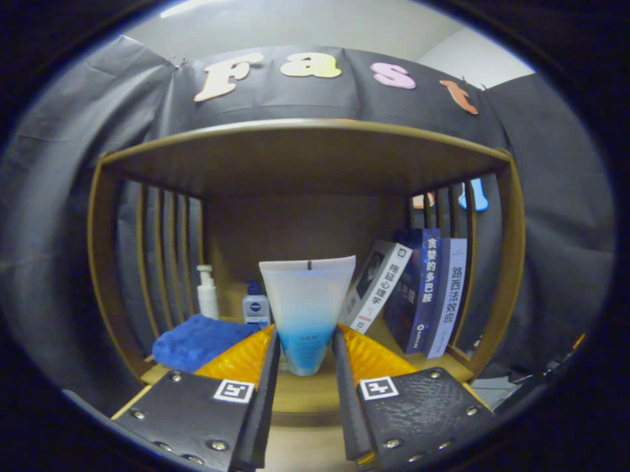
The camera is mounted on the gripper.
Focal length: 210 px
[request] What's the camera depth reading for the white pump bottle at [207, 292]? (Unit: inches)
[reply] 15.9
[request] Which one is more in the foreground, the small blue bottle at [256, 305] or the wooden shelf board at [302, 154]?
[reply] wooden shelf board
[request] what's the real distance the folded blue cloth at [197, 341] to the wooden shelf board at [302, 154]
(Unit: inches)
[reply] 14.1
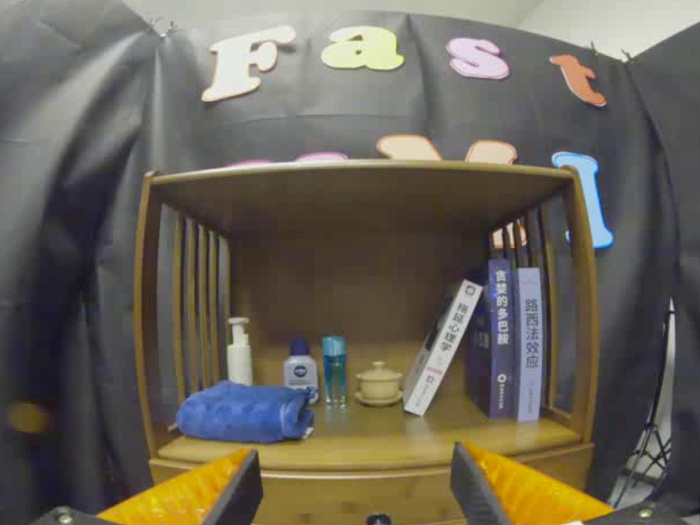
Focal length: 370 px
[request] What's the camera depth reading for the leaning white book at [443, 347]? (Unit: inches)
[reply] 21.5
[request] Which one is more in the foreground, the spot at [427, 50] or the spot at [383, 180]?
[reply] spot at [383, 180]
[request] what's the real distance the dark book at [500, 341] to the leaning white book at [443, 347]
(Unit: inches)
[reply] 3.6
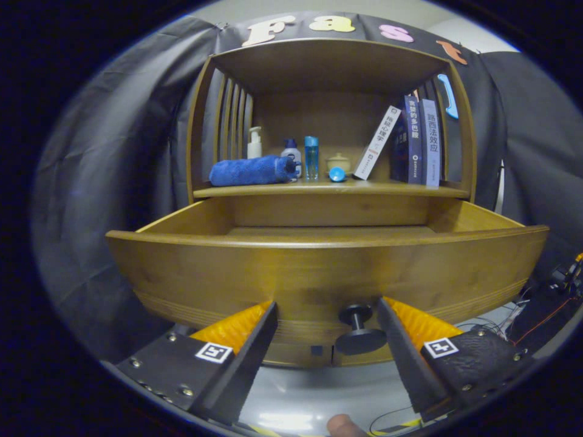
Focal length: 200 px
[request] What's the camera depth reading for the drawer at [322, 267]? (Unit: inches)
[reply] 4.9
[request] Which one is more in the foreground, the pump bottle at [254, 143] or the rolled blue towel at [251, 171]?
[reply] rolled blue towel
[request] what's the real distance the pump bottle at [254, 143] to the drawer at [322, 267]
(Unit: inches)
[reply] 20.5
